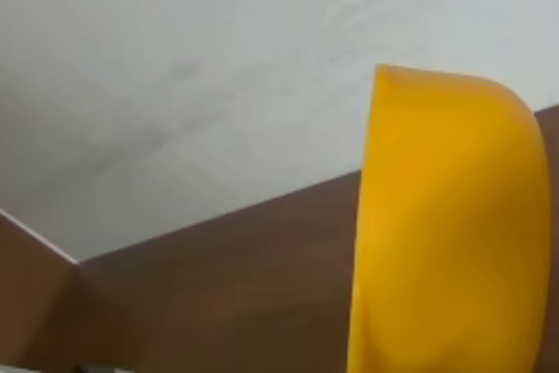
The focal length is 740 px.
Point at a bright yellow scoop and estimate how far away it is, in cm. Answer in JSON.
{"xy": [453, 228], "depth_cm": 10.7}
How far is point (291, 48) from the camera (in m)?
0.615
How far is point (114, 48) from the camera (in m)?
0.690
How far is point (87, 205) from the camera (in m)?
0.945
